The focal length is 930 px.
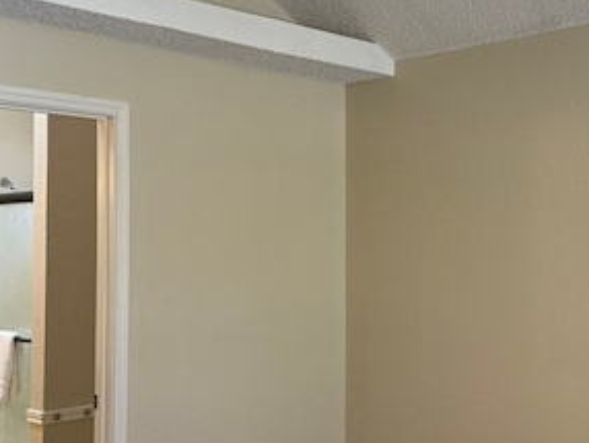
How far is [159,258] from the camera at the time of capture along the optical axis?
3.75 m

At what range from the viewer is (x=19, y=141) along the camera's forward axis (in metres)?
5.64

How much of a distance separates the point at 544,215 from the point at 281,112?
1.28 metres

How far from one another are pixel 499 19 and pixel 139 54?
1459mm

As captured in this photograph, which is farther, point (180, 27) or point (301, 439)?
point (301, 439)

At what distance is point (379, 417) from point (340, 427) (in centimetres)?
24

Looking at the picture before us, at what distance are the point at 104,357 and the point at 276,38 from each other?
144 centimetres

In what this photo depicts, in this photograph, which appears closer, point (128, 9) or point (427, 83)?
point (128, 9)

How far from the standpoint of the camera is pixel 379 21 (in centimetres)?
404

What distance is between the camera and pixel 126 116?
364cm

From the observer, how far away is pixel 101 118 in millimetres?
3619

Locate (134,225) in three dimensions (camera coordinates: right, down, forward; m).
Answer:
(-0.62, 0.02, 3.67)

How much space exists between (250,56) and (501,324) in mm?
1530

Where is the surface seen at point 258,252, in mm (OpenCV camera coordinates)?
(-155, 135, 4108)

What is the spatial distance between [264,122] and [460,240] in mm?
1009

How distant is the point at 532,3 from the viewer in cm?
359

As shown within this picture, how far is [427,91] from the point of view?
4169 mm

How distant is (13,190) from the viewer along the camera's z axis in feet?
18.2

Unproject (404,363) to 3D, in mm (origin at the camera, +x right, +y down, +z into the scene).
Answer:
(504, 647, 4222)

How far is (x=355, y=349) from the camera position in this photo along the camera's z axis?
4440 mm
